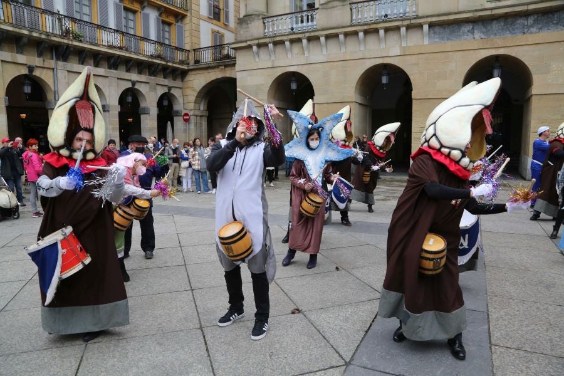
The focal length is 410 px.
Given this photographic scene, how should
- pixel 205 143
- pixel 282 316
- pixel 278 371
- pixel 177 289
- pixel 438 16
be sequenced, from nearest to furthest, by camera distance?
pixel 278 371 → pixel 282 316 → pixel 177 289 → pixel 438 16 → pixel 205 143

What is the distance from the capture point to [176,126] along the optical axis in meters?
24.1

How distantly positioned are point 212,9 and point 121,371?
26.9 metres

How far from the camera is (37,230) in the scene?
810 centimetres

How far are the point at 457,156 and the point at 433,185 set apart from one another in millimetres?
315

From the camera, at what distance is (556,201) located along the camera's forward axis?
811cm

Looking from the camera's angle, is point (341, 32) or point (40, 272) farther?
point (341, 32)

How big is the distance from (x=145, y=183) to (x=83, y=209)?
2622 mm

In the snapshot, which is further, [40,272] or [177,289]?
[177,289]

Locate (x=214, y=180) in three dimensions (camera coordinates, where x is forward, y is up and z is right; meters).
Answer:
(3.74, 0.07, -0.63)

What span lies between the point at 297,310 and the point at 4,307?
3058 mm

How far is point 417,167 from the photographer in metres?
3.14

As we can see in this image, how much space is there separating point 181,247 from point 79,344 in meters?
3.12

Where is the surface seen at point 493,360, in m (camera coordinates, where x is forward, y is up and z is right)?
(3.10, -1.32, 1.62)

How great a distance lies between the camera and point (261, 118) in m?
3.59

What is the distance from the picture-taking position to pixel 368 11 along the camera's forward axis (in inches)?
667

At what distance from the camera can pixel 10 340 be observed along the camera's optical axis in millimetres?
3508

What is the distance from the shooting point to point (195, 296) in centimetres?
443

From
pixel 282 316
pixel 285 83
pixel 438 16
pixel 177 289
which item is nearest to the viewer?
pixel 282 316

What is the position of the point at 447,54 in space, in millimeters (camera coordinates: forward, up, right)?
(15766, 5195, 6436)

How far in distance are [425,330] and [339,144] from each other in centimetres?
487

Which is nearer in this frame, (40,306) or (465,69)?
(40,306)

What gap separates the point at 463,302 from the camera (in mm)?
3188
